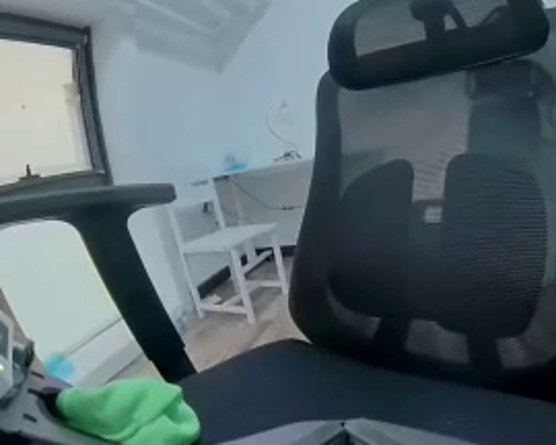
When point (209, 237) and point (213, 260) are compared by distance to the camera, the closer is point (209, 237).
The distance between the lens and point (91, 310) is 159 cm.
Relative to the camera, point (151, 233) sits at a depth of 179 cm.
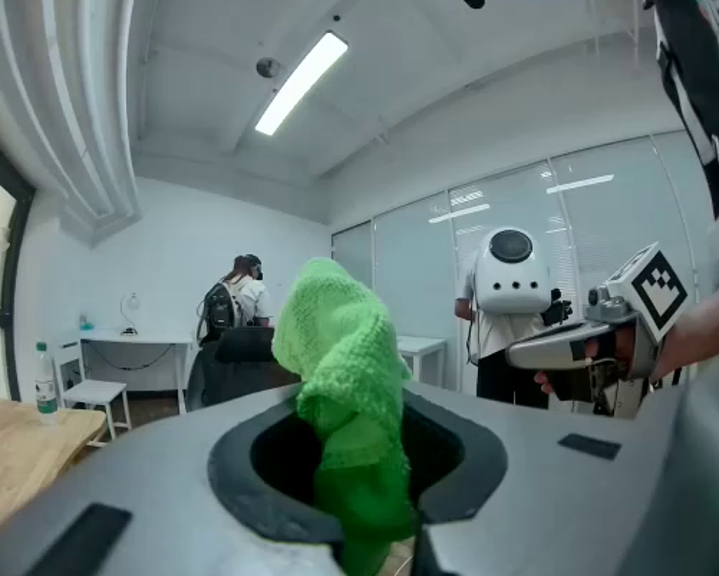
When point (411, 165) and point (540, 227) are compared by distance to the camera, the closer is point (540, 227).
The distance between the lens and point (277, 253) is 303 cm.
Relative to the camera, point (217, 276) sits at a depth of 239 cm.
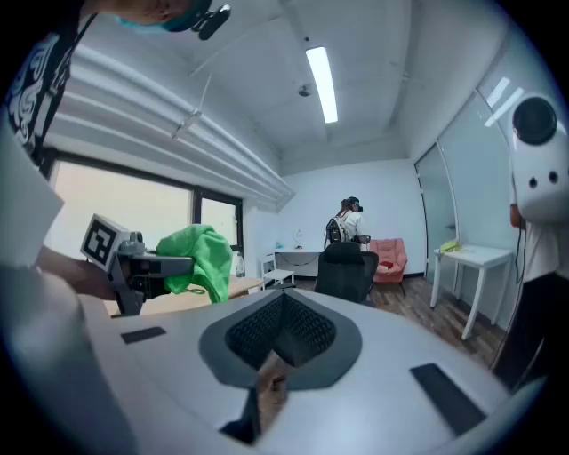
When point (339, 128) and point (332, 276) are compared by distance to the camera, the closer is point (332, 276).
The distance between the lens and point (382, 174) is 245 cm.
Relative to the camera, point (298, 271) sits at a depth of 284 cm.
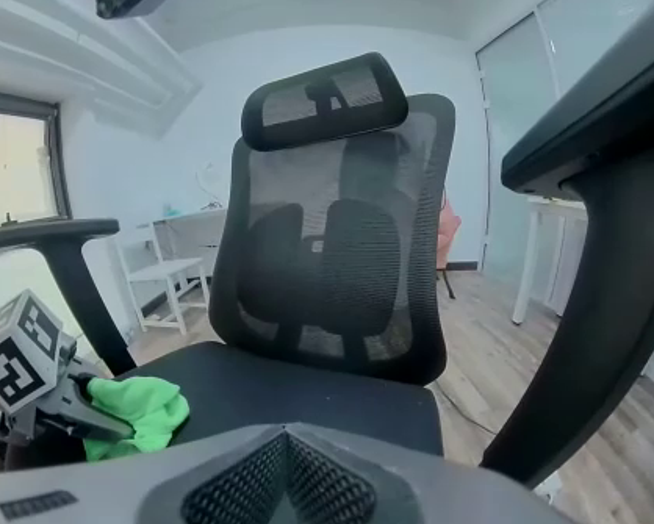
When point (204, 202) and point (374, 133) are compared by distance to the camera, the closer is point (374, 133).
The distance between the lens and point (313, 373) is 37 cm.
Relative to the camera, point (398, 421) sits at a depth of 25 cm.
